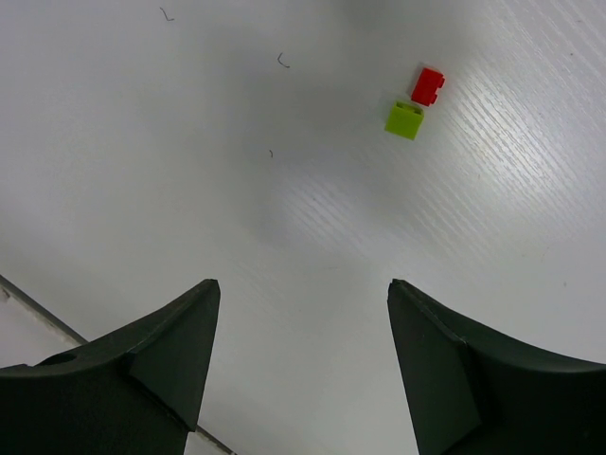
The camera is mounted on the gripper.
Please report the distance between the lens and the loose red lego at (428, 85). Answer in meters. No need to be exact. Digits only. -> 0.18
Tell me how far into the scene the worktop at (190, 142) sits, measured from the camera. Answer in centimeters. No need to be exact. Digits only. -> 23
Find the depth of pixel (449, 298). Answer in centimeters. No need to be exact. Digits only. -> 24
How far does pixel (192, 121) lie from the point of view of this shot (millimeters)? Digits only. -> 223
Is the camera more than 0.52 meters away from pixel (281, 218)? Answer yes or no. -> No
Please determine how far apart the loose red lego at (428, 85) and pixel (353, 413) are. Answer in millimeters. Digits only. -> 260
